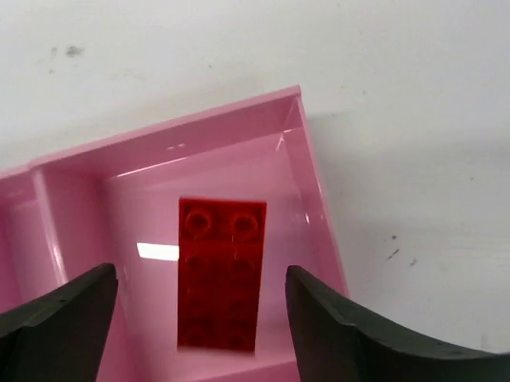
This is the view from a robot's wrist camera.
Operator: What is the fingertip distance to the large pink tray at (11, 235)?
Options: 788 mm | 194 mm | 391 mm
Robot: 194 mm
